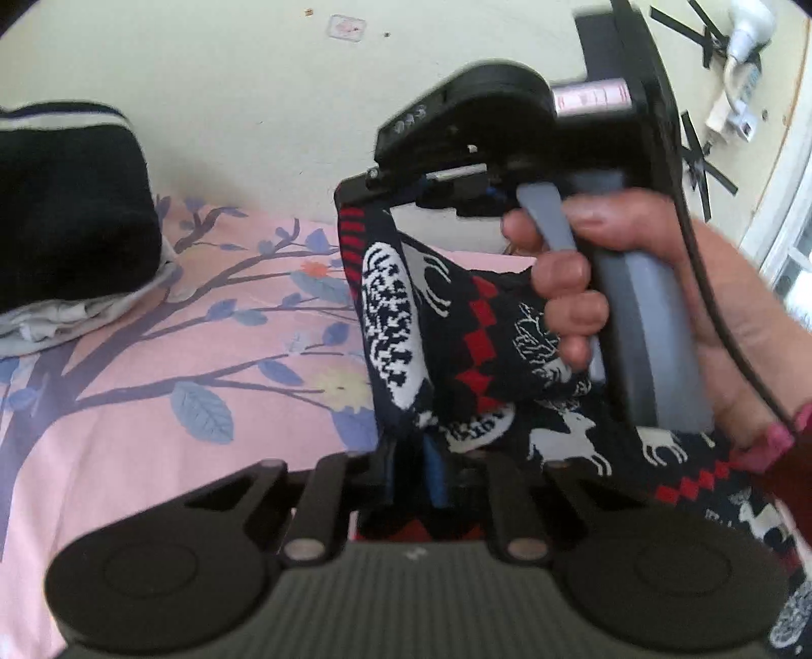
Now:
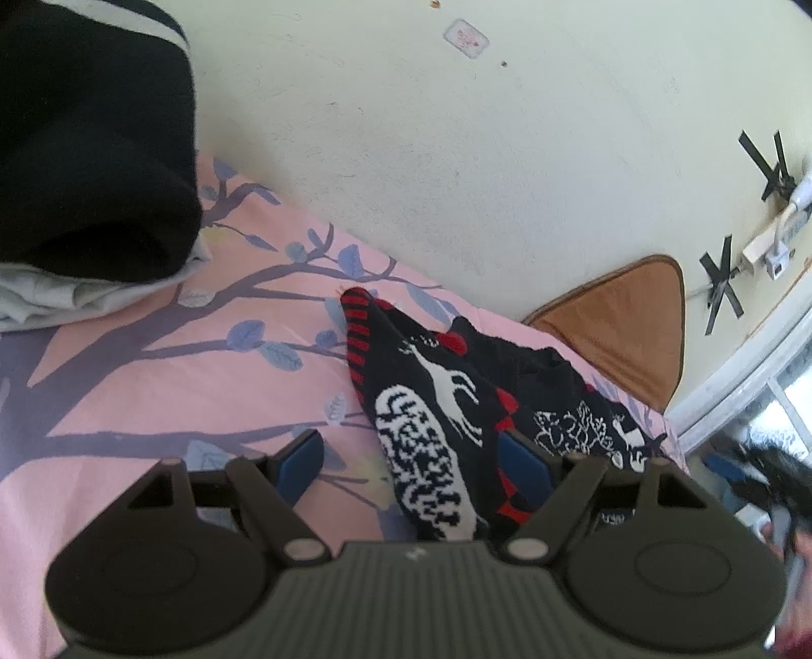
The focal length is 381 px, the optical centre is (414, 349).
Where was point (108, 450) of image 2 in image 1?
[117, 399]
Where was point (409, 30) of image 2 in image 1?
[296, 41]
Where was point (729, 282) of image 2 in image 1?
[705, 159]
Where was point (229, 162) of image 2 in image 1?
[196, 198]
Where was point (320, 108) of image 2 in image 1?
[252, 129]
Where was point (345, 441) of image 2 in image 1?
[305, 364]
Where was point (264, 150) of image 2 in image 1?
[221, 178]
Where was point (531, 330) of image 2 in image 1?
[511, 257]
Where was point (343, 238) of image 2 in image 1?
[309, 226]
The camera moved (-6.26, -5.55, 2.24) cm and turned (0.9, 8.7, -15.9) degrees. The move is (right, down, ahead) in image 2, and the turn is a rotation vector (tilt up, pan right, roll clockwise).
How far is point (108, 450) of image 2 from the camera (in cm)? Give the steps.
Match in image 1: (117, 399)
Lens distortion: too large to triangulate
Estimated depth ≈ 10.3 cm
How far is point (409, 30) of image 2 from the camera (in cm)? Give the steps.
Match in image 1: (296, 41)
Lens distortion: too large to triangulate
Estimated depth ≈ 22.8 cm
